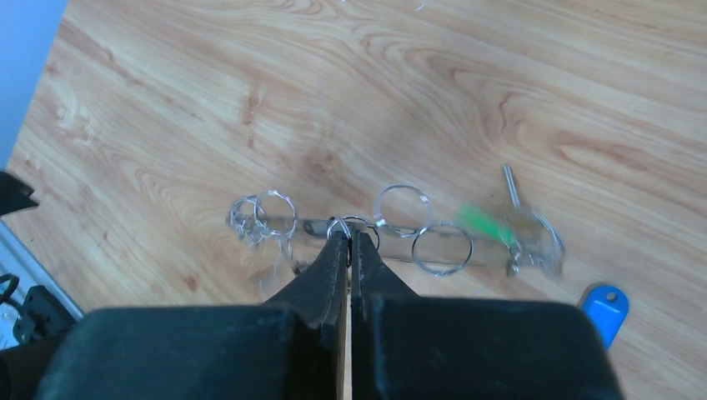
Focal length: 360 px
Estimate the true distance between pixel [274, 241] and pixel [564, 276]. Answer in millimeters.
210 mm
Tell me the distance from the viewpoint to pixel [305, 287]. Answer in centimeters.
8.8 cm
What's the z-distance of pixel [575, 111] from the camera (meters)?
0.219 m
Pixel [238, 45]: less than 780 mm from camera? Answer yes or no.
yes
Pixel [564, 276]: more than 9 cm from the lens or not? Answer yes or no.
yes
